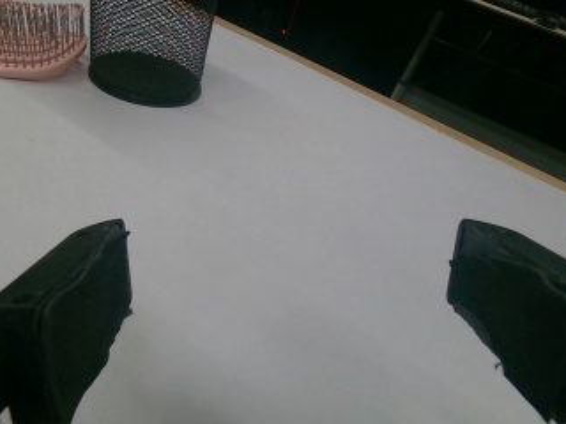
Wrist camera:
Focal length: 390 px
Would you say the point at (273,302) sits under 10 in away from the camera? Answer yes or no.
yes
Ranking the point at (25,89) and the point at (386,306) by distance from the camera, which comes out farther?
point at (25,89)
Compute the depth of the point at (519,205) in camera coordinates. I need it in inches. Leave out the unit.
12.8
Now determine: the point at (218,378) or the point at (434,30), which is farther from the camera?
point at (434,30)
